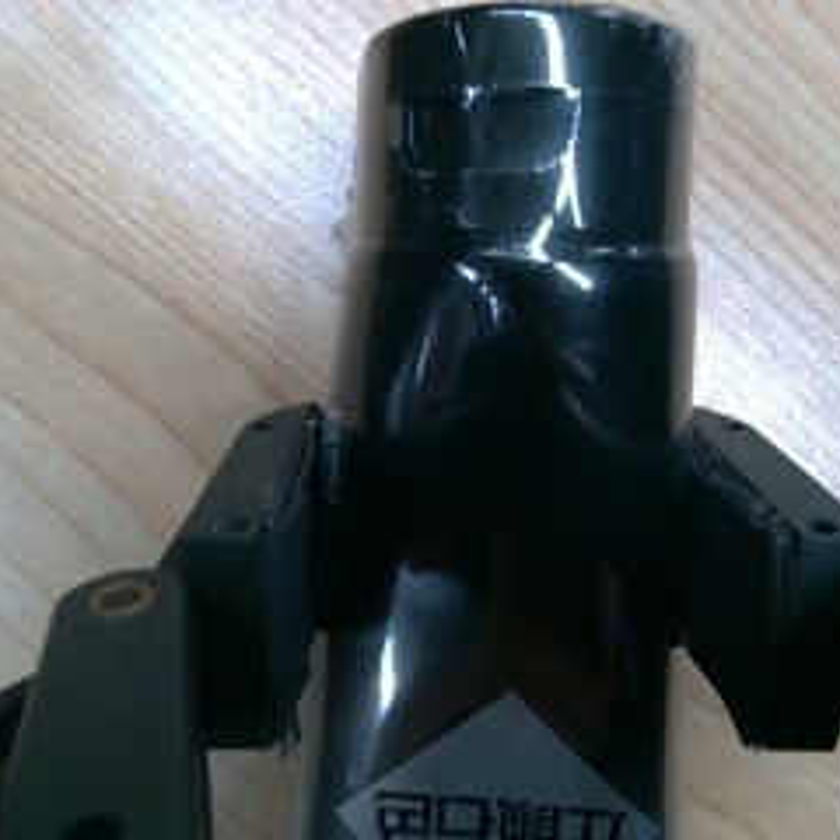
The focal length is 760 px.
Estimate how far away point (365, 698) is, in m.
0.078
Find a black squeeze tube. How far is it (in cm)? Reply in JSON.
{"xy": [512, 393], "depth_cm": 7.2}
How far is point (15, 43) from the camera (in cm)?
10.6
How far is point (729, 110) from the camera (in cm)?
11.0
